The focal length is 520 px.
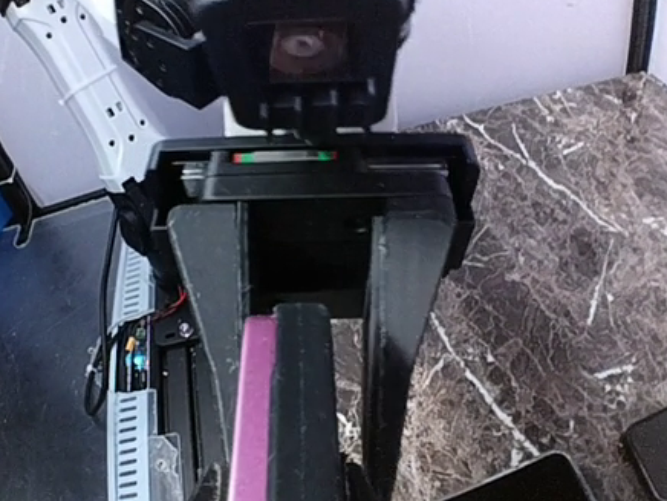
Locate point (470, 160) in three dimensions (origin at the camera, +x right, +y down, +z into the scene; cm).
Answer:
(4.2, -2.7, 15.6)

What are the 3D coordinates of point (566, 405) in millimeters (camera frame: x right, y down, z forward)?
(195, 129, 396)

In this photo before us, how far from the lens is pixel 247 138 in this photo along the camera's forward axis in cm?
15.5

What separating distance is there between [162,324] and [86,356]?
9.2 cm

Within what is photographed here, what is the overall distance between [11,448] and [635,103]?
898 millimetres

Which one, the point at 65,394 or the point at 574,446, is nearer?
the point at 574,446

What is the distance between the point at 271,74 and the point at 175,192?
66 mm

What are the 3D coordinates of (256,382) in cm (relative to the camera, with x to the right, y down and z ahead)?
(-1.4, 2.4, 9.3)

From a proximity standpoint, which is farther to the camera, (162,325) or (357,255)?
(162,325)

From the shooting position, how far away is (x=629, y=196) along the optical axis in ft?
1.79

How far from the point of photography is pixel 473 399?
417 mm

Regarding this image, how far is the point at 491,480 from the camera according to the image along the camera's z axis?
35.8 cm

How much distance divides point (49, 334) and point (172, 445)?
0.723 feet

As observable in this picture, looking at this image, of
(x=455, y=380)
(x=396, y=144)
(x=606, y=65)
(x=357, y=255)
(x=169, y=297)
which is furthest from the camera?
(x=606, y=65)

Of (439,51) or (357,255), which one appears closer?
(357,255)

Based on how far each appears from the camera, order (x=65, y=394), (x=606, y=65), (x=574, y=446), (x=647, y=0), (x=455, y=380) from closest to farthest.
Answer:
1. (x=574, y=446)
2. (x=455, y=380)
3. (x=65, y=394)
4. (x=647, y=0)
5. (x=606, y=65)

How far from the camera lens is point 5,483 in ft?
1.29

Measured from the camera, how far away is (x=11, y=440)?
1.404ft

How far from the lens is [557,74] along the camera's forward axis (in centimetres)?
76.0

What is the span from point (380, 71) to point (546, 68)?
2.497ft

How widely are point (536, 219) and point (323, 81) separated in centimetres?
48.7

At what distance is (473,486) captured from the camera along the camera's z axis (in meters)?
0.36

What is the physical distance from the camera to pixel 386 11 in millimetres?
85
